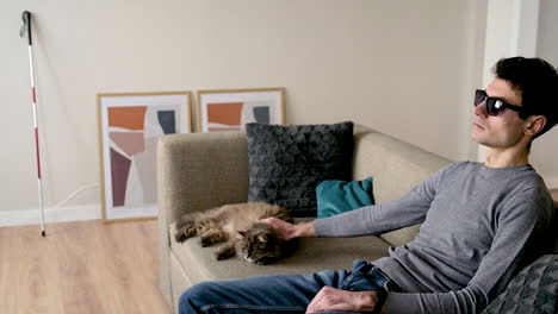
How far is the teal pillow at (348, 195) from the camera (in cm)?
338.1
